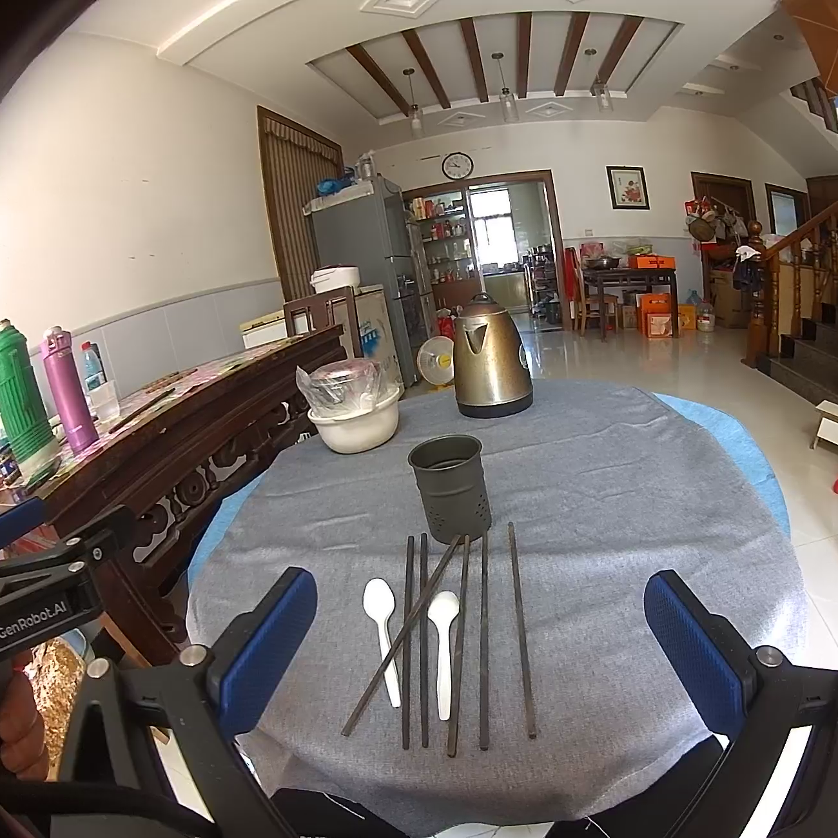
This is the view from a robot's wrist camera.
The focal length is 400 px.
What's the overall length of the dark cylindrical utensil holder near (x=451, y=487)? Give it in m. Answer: 0.113m
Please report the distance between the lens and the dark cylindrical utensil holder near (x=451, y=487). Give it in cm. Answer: 40.5cm
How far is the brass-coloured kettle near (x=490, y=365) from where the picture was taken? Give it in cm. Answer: 71.7cm
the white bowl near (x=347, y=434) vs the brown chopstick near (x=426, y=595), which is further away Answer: the white bowl
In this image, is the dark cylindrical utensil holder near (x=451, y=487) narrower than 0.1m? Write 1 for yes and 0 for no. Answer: 1
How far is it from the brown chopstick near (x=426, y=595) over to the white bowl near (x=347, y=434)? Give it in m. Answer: 0.402m
